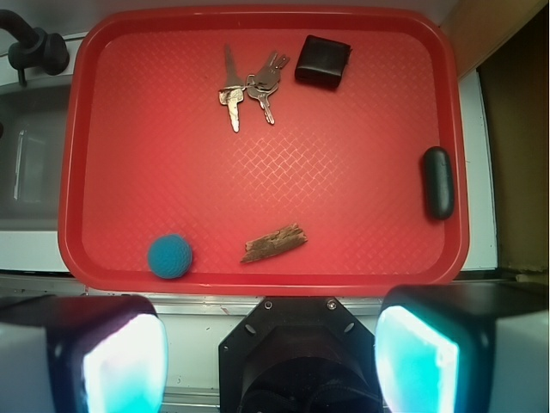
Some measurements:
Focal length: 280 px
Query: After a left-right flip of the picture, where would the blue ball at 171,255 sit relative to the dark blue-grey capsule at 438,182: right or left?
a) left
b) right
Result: b
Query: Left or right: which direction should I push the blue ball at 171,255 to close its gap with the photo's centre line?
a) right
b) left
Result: a
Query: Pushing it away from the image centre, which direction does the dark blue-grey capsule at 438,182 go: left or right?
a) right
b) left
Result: a
